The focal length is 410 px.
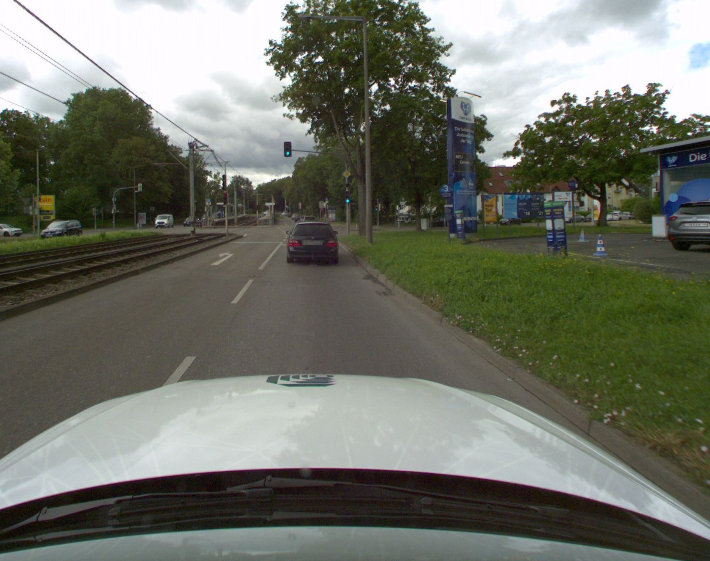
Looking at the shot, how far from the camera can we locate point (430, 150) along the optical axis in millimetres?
27077

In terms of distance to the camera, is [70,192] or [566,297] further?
[70,192]

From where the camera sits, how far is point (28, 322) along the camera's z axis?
5667 mm

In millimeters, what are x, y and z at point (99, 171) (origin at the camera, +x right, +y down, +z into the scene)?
(-39499, -16251, 56820)

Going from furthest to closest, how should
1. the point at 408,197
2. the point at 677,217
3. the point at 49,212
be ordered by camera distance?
1. the point at 49,212
2. the point at 408,197
3. the point at 677,217

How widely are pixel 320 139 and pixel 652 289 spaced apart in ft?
69.2

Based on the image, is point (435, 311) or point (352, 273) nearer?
point (435, 311)

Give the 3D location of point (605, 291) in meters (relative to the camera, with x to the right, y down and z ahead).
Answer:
(3.30, 0.09, 6.21)

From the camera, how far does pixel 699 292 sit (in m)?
5.99

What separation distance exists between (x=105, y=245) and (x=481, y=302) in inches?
857

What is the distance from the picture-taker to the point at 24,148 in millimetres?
65665

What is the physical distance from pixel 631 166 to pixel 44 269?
33.2 m

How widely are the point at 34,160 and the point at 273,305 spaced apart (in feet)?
249

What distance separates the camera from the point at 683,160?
19.2 m

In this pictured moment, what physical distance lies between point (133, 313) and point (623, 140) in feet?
99.6

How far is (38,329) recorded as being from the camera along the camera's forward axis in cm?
532

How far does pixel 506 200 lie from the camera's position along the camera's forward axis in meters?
25.1

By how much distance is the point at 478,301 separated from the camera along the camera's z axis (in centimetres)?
614

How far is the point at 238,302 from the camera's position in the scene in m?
7.55

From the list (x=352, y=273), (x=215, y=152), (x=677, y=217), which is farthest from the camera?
(x=215, y=152)

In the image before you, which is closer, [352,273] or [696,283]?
[696,283]

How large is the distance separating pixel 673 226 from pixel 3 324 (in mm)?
17931

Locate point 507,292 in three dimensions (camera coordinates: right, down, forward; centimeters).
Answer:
(213, 13, 644)
